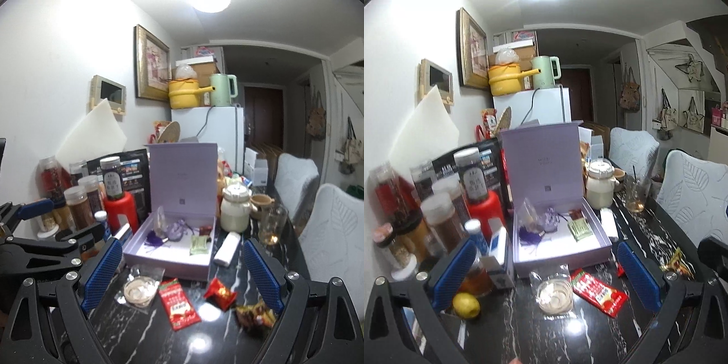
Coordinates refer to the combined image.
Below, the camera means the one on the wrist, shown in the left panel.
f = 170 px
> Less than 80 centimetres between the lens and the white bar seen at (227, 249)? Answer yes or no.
Yes.
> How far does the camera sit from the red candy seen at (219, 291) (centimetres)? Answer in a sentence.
The red candy seen at (219, 291) is at a depth of 30.1 centimetres.
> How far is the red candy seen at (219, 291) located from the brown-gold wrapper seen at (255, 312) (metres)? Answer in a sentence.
Taking depth into account, the red candy seen at (219, 291) and the brown-gold wrapper seen at (255, 312) are 0.099 metres apart.
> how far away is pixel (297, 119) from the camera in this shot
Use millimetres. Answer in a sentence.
The distance from the camera to pixel (297, 119) is 2659 millimetres.
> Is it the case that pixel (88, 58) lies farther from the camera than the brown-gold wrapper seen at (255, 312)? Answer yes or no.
Yes.
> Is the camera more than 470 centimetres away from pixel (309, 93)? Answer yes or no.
No.
